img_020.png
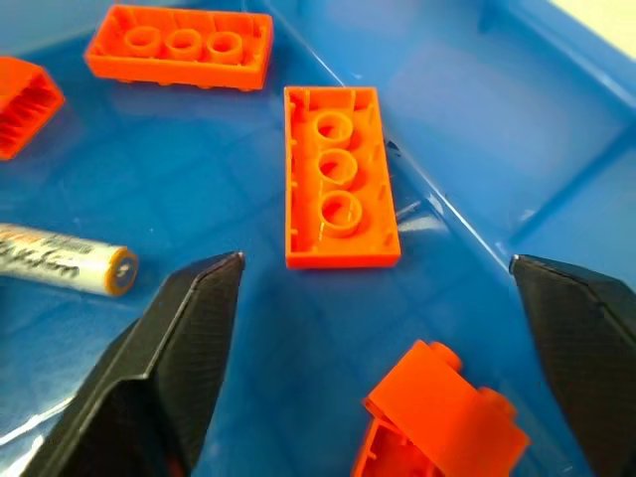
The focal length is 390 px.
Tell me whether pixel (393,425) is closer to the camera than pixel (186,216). Yes.
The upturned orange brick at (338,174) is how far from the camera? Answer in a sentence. I'd say 11.9 centimeters.
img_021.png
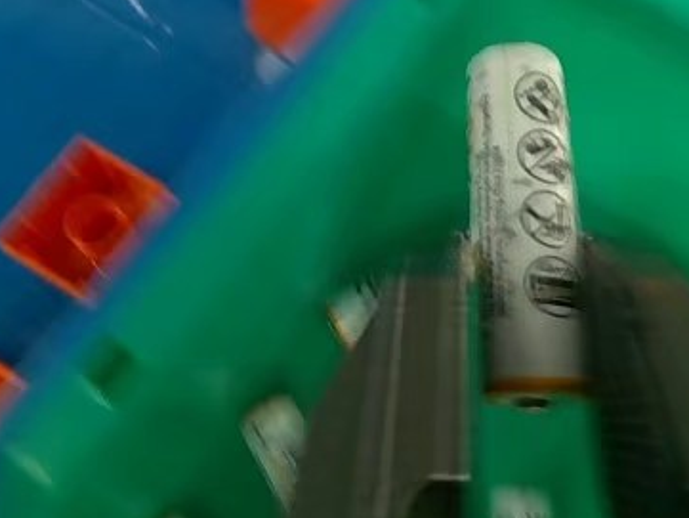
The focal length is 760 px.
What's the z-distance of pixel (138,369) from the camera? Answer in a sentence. The camera is 12.0 centimeters from pixel (138,369).
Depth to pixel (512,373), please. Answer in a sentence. Its depth is about 9.0 centimeters.
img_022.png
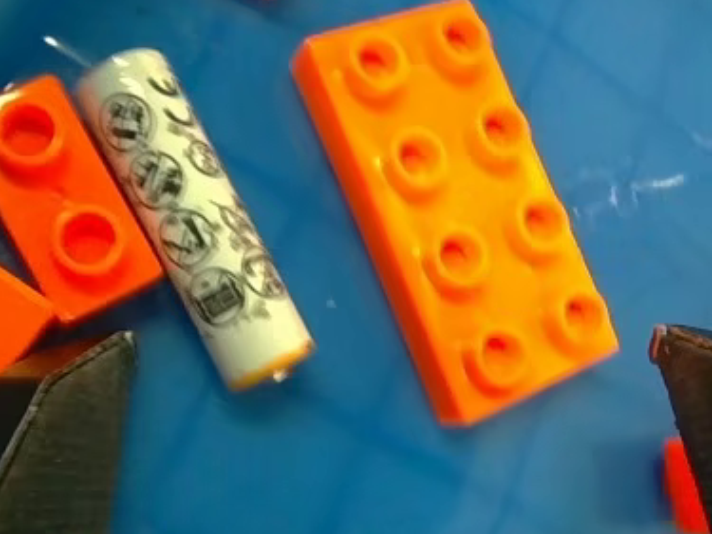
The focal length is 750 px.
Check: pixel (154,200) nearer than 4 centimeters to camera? No.
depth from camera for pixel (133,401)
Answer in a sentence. That's 9.9 centimeters.
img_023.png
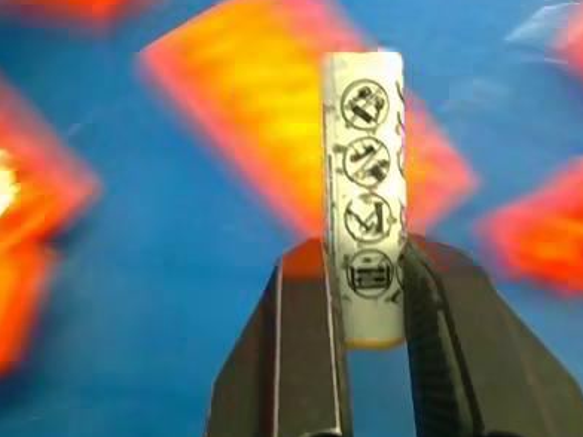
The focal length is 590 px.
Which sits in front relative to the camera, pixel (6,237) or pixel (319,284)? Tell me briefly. Should be pixel (319,284).
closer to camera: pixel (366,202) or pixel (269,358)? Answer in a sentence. Pixel (269,358) is closer.
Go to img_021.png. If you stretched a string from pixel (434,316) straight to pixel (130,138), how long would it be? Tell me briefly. Roughly 15.7 centimeters in a straight line.
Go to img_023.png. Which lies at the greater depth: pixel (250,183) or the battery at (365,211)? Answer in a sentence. It's pixel (250,183).
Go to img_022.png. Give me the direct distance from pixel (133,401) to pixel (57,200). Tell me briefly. Just about 2.9 centimeters.
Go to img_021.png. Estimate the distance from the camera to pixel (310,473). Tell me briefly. Around 6.3 centimeters.
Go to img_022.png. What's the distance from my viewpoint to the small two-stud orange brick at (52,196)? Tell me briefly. 9.4 centimeters, roughly.
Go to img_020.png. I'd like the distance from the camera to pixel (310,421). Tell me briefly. 9.5 centimeters from the camera.
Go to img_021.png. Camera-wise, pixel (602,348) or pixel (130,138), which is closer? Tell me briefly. Closer: pixel (602,348)
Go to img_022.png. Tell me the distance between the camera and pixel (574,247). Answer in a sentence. The depth is 12.5 centimeters.
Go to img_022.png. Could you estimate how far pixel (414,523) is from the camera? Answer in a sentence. Its depth is about 11.5 centimeters.
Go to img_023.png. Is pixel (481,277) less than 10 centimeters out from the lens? Yes.
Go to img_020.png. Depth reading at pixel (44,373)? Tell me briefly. Looks like 9.7 centimeters.
